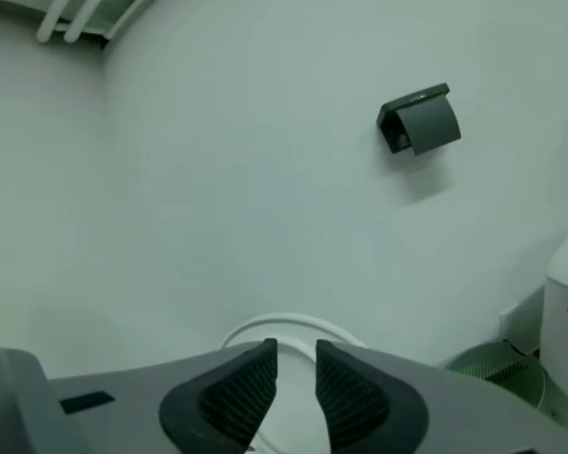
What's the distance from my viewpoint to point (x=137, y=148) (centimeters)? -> 75.6cm.
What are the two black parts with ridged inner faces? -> They are the fingers of the gripper that the camera is attached to.
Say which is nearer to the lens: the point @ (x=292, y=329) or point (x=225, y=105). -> The point @ (x=292, y=329).
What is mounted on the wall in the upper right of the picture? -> It is a dark wall-mounted holder with a curved cover, which looks like a toilet paper holder.
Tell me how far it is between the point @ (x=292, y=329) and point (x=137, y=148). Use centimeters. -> 99.6cm.
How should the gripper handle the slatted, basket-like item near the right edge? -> Grip it gently by its rim and lift it slowly, so that it doesn't bend or knock the things beside it.
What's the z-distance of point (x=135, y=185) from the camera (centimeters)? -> 78.4cm.
